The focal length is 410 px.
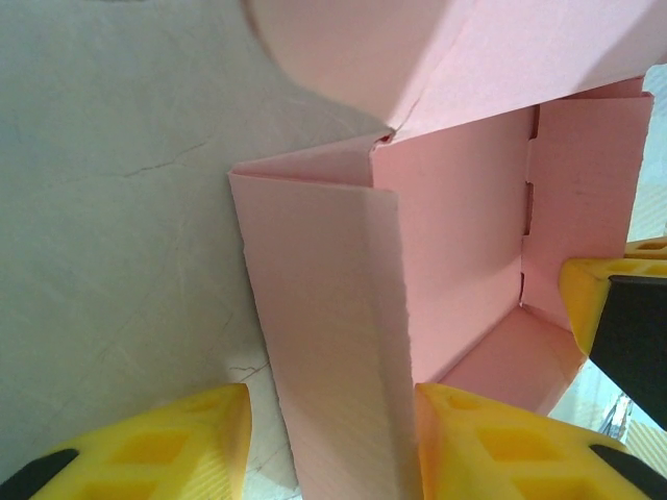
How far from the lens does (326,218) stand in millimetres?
66

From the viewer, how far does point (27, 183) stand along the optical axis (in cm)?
6.2

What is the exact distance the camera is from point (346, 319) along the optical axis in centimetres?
7.2

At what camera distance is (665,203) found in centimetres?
45.4

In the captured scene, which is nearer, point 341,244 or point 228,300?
point 341,244

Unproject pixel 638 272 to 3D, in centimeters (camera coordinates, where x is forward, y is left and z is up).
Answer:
(14.7, -11.3, -0.8)

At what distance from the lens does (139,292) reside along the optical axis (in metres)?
0.077

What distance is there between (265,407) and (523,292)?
0.498ft

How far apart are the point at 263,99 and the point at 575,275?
0.485ft

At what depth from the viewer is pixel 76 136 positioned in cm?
6.5

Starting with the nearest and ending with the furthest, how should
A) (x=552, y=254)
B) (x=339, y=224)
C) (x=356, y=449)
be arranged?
(x=339, y=224)
(x=356, y=449)
(x=552, y=254)

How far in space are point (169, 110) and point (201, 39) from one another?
0.049 feet

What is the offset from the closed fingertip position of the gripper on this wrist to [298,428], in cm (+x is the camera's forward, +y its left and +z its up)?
(1.1, 0.8, -1.0)

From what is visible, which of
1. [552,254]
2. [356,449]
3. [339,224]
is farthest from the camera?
[552,254]

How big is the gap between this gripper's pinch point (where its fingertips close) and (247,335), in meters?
0.025

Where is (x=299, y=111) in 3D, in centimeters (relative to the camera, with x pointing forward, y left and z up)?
(9.3, 0.6, 3.2)

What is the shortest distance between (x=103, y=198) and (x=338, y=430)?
0.218ft

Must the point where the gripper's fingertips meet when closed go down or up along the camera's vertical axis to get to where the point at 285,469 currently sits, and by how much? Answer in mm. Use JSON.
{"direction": "down", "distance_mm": 26}

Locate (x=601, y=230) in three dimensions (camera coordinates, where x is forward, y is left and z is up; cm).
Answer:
(16.7, -11.3, 0.9)

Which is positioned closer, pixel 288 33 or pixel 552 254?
pixel 288 33

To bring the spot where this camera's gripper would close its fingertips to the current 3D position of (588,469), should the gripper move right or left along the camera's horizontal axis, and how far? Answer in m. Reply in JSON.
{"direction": "right", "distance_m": 0.036}

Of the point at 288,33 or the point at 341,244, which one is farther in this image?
the point at 288,33

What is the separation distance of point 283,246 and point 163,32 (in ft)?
0.141

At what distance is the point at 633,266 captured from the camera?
0.502ft

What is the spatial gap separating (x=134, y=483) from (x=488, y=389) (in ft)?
0.463

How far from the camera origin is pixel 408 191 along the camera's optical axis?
4.95 inches

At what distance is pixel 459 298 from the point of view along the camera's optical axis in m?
0.163
